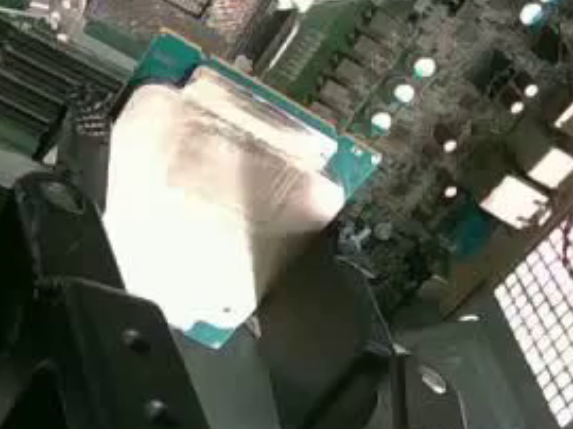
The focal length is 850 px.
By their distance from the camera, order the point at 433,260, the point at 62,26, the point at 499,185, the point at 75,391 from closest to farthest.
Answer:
the point at 75,391 < the point at 62,26 < the point at 499,185 < the point at 433,260

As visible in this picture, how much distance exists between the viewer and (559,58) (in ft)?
1.101

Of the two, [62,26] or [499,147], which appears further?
[499,147]

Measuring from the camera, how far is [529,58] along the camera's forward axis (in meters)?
0.342

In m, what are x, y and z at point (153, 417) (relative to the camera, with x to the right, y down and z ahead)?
(-0.012, 0.019, 0.077)

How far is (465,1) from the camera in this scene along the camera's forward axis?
1.025 ft

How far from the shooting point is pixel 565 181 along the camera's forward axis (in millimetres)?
343

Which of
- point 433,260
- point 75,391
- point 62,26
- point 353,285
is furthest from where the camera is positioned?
point 433,260

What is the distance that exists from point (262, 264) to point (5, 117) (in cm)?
21.2

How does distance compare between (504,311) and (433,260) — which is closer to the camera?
(504,311)

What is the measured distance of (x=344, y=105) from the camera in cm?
34.3

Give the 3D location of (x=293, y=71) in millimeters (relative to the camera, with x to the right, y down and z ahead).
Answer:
(2, -55, 333)

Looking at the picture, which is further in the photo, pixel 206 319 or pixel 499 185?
pixel 499 185

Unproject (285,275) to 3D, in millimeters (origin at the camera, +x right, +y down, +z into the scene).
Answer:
(0, 11, 151)

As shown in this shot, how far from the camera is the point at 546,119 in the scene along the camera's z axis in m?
0.348

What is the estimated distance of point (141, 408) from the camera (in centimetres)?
7.6

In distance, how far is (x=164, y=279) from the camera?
144 millimetres

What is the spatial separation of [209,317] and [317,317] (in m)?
0.020

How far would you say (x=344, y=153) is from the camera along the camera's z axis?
0.160 metres

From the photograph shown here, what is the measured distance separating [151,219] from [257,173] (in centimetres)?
2.0

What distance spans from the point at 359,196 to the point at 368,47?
0.068 m

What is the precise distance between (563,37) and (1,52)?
210 millimetres

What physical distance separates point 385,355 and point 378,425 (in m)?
0.017
